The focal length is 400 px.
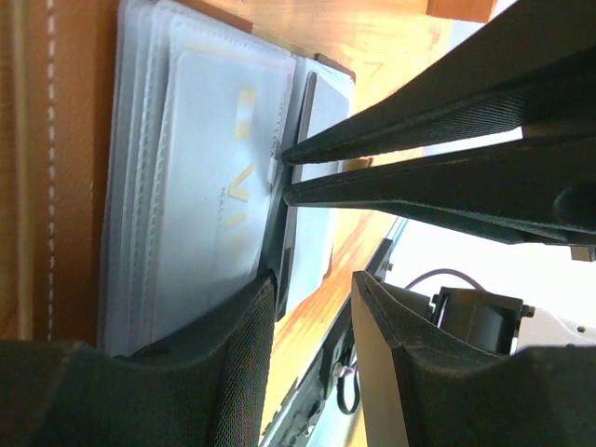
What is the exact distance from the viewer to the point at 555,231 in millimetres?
84

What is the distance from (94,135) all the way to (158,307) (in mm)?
37

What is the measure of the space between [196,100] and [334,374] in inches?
12.19

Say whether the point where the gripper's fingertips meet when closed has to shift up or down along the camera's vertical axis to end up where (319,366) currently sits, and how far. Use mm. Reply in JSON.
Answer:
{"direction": "down", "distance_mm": 94}

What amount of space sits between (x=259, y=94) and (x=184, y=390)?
0.239 feet

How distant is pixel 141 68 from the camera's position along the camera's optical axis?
0.235 ft

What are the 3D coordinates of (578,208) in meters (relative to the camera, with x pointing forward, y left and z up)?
(0.071, -0.051, 0.003)

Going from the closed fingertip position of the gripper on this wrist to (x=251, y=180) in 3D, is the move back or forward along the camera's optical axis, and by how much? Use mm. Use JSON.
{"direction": "back", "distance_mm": 41}

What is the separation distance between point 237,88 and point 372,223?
277mm

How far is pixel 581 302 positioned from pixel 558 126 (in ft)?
2.142

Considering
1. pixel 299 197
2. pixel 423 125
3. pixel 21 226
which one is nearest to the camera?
pixel 21 226

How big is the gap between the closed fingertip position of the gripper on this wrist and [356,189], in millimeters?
55

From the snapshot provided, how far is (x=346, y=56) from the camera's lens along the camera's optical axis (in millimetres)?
181

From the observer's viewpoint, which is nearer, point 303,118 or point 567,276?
point 303,118

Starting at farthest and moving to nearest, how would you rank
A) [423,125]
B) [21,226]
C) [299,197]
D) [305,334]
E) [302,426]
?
[302,426] > [305,334] > [299,197] > [423,125] > [21,226]

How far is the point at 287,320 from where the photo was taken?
0.686 ft

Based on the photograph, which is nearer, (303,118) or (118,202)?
(118,202)

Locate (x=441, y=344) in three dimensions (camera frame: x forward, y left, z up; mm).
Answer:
(80, -29, -25)

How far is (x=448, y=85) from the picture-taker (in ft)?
0.278

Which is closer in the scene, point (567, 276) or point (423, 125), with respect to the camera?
point (423, 125)

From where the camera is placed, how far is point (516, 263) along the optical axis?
641 mm

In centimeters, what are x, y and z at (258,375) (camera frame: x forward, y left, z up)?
(11.7, 1.1, -4.5)

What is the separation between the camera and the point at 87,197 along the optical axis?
7.6cm

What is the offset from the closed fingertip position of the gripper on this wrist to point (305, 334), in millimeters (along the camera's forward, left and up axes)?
(103, 0, -50)

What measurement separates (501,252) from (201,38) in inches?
26.57

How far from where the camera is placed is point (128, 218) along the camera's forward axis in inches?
3.11

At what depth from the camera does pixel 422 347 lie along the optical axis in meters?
0.077
